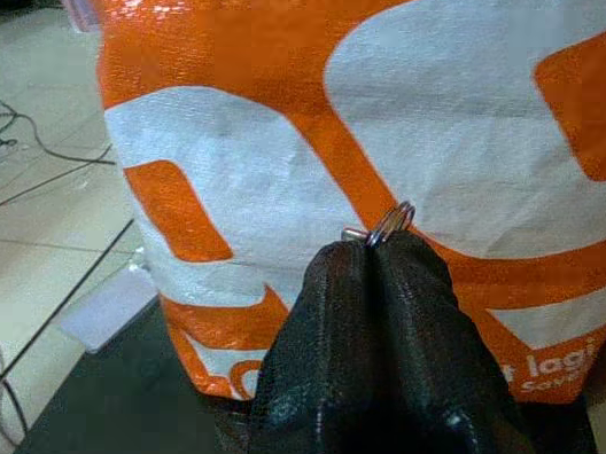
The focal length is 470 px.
Prompt: How far away from the viewer does the surface at x=517, y=84 sit?
Response: 155 millimetres

Prompt: Distance of the surface at x=373, y=1 from the lens?
Response: 151 millimetres

Prompt: Please tell me whether the surface at x=480, y=279 or the surface at x=497, y=17 is farther from the camera.
Response: the surface at x=480, y=279

Prompt: The surface at x=321, y=172 is how far from the camera?
Response: 196 millimetres

Prompt: Measure the surface at x=605, y=251 to the surface at x=321, y=172, straight line.
Response: 130 millimetres

